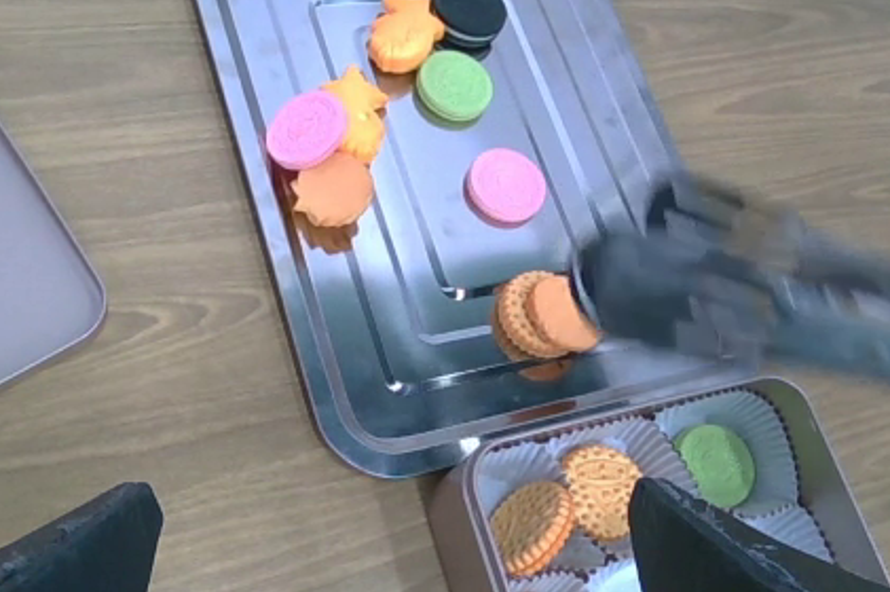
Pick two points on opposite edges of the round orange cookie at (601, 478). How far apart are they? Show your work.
Real size ≈ 4.7 cm
Edges: (601, 445), (601, 540)
Size in the image = 540 - 445 = 95 px
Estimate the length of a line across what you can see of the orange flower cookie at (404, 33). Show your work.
Real size ≈ 3.6 cm
Edges: (374, 23), (434, 43)
Size in the image = √((434 - 374)² + (43 - 23)²) = 63 px
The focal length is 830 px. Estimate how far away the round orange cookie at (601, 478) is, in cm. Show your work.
Depth = focal length · real size / size in the image = 830 · 4.7 / 95 = 41.1 cm
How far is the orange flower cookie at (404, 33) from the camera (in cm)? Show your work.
Depth = focal length · real size / size in the image = 830 · 3.6 / 63 = 47.4 cm
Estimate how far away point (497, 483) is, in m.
0.39
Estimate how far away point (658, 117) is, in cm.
50.5
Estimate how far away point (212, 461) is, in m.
0.37
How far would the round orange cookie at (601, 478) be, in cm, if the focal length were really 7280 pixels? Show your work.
Depth = focal length · real size / size in the image = 7280 · 4.7 / 95 = 360.2 cm
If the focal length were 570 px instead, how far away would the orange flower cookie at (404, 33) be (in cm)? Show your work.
Depth = focal length · real size / size in the image = 570 · 3.6 / 63 = 32.6 cm
